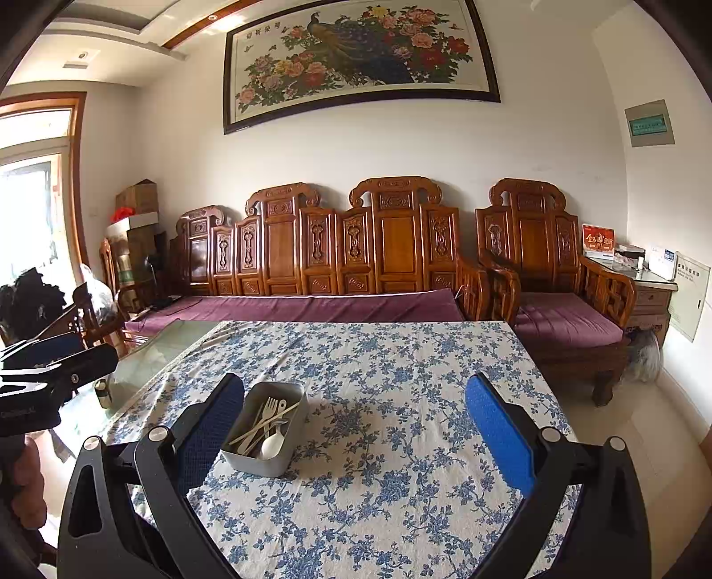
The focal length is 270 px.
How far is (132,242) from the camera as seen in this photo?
60.36 inches

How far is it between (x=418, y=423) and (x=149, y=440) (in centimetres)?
49.9

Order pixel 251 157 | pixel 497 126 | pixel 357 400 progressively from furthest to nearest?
pixel 251 157 > pixel 497 126 > pixel 357 400

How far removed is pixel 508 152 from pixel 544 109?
0.456 metres

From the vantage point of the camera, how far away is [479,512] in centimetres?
27.8

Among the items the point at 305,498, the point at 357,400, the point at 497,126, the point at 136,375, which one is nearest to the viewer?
the point at 305,498

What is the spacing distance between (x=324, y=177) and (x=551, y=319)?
142.4cm

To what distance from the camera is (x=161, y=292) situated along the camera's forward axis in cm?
166.9

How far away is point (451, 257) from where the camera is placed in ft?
4.670

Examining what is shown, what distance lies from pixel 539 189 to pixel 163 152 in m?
2.780

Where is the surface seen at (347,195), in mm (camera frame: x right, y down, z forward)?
(-40, -616, 1533)

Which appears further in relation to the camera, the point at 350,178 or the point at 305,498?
the point at 350,178

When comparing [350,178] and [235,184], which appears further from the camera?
[235,184]

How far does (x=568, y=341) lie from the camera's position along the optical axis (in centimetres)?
81.9

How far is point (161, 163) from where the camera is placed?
1.674 meters

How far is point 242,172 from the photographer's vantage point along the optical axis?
1597 mm

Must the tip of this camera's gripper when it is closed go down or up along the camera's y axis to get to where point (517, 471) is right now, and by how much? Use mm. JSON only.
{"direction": "down", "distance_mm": 18}

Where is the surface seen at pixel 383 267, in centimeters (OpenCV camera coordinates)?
(16.0, -18.6, 150.8)

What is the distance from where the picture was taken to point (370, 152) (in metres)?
1.421

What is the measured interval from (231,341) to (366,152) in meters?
1.242

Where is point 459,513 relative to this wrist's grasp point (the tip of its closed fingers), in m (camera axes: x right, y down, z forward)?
(0.150, 0.271, 0.156)

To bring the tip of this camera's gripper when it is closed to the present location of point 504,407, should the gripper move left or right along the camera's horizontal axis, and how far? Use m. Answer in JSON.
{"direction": "right", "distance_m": 0.054}

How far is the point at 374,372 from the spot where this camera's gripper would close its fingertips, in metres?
0.550

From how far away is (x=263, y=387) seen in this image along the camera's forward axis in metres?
0.556

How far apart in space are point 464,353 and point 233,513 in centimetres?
65.1

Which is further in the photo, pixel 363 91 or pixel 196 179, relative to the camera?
pixel 196 179

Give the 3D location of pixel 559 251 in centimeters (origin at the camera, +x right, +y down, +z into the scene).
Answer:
(119.6, -28.7, 125.8)
